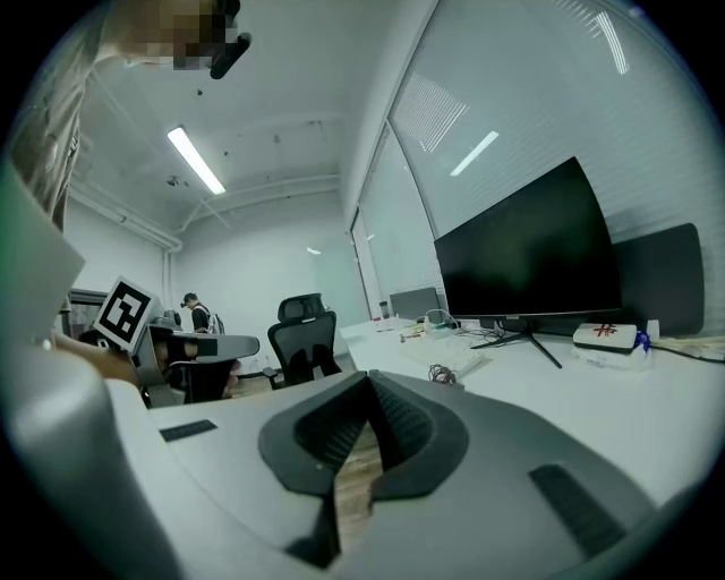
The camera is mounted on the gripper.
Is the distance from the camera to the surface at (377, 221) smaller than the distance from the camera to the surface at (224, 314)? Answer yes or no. Yes.
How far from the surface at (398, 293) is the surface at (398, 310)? Somewhere around 0.18m.
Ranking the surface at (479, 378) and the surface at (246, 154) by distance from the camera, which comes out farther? The surface at (246, 154) is more distant.
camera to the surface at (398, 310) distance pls Roughly 1.65m.
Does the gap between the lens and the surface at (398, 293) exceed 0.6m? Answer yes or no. Yes.
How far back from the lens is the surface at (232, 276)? The surface at (232, 276) sits about 2.78m away.
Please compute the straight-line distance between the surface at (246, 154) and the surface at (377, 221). Best guess: 2.54m.
